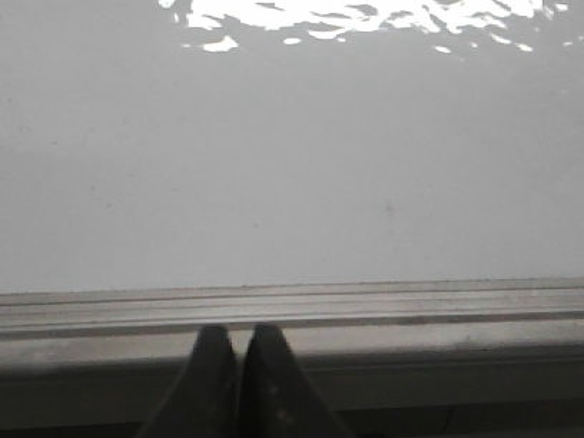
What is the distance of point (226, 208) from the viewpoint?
189 mm

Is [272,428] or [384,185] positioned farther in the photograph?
[384,185]

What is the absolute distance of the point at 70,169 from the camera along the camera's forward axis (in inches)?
7.22

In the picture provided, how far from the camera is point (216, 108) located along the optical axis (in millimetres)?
192

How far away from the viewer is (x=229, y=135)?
0.192 metres

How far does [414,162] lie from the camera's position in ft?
0.660

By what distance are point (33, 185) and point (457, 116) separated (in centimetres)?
11.9

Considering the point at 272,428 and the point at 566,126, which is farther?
the point at 566,126

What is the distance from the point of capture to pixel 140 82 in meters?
0.189

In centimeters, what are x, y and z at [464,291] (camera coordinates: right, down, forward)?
(4.7, 1.9, 19.8)

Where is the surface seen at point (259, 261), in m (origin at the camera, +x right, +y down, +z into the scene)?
(-0.009, 0.011, 0.189)

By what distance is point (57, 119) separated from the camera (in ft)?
0.604

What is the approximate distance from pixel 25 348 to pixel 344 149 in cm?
9.8

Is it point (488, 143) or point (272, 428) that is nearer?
point (272, 428)

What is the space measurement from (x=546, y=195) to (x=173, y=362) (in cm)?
11.4

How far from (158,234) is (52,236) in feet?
0.090

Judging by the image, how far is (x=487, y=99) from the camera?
0.208 meters

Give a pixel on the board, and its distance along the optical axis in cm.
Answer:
[69,148], 18.4 cm
